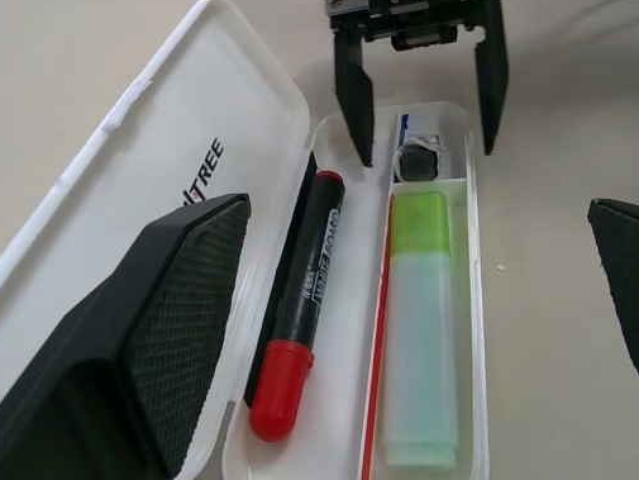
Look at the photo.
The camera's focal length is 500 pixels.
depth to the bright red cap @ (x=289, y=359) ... 18.9 centimetres.
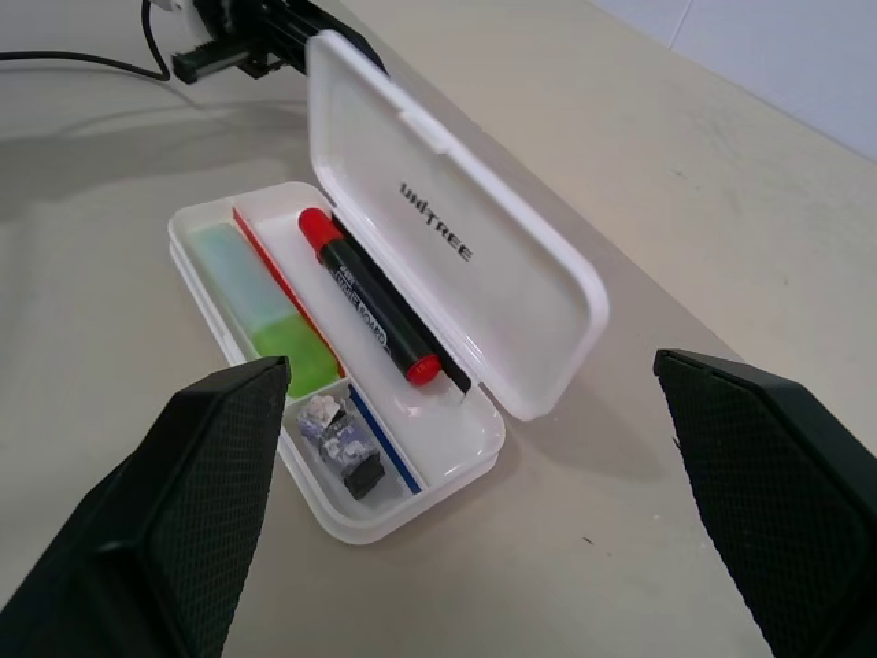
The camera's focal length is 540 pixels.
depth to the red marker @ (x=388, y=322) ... 26.3 centimetres.
